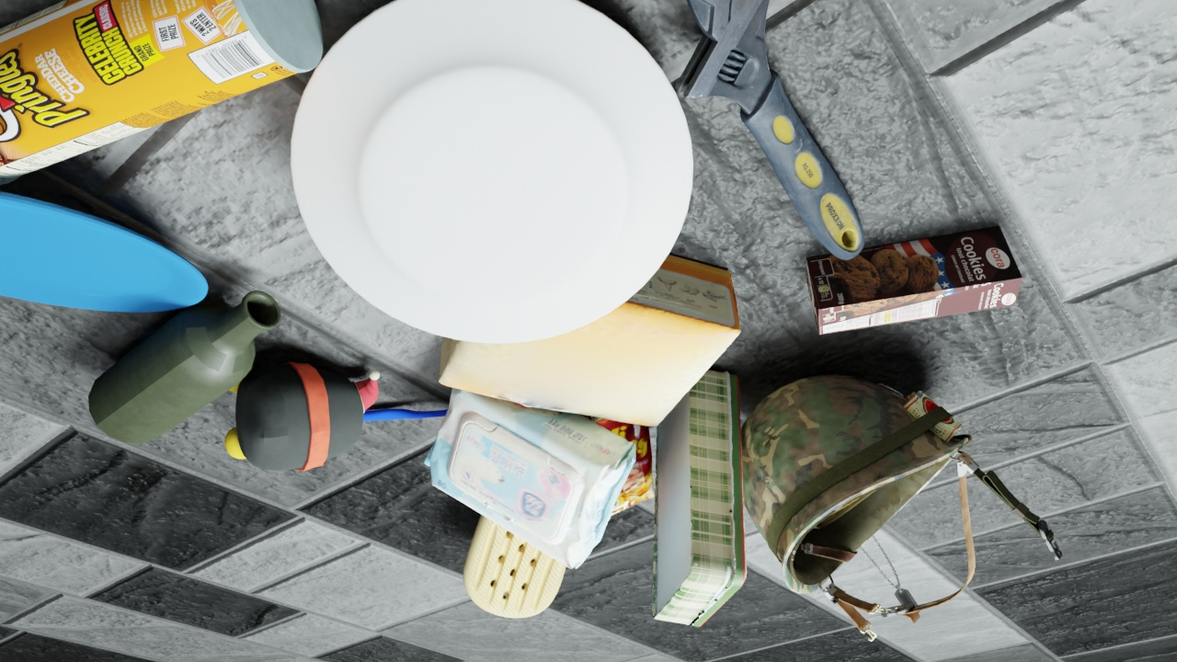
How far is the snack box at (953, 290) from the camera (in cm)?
63.4
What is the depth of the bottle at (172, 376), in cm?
68.2
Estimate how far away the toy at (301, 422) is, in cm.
73.4
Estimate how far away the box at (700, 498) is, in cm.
73.9
